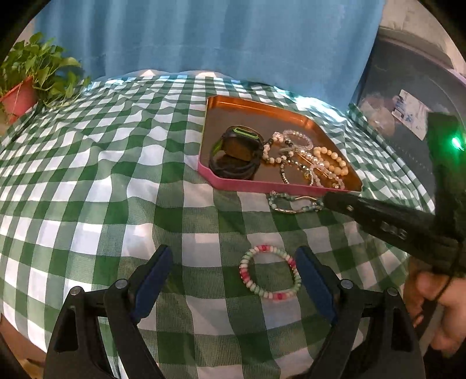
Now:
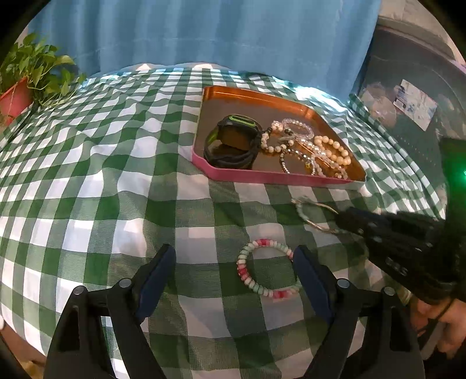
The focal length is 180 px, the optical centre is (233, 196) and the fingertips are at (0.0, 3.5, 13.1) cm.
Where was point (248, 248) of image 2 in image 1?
[249, 253]
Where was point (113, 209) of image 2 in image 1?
[122, 214]
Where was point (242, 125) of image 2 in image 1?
[245, 137]
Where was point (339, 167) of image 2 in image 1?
[337, 177]
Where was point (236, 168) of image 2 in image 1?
[239, 179]
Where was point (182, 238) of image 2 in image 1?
[188, 243]
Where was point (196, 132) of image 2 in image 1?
[201, 142]
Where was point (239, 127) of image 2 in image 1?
[242, 139]
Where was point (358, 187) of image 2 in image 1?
[354, 197]
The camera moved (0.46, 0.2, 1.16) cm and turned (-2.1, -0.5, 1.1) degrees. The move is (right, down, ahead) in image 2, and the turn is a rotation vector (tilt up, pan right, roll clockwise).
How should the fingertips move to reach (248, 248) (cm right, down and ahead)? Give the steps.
In image 1: (249, 253)
Lens distortion: small
With the camera's turn undone = (249, 253) rotated by (2.1, 0.5, -1.1) degrees = (251, 246)
Parallax in x = 251 - 248 = 3 px, too small to triangulate
Depth: about 13.7 cm
Right of the camera = (x - centre x) * depth / focal length = (248 - 233) * 13.7 / 180 = 1.1 cm
Down from the camera = (y - centre y) * depth / focal length = (248 - 196) * 13.7 / 180 = 4.0 cm
From the fingertips = (right, down, depth) - fingertips = (1.1, 4.0, 13.7) - (0.0, 3.5, 13.1) = (1.1, 0.5, 0.6) cm
Between the fingers? yes
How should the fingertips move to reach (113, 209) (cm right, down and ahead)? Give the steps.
In image 1: (122, 214)
Lens distortion: too large to triangulate
Depth: about 13.3 cm
Right of the camera: about -10.6 cm
Down from the camera: about 1.1 cm
From the fingertips = (right, down, depth) - fingertips = (-10.6, 1.1, 13.3) - (0.0, 3.5, 13.1) = (-10.6, -2.4, 0.2) cm
Between the fingers? no
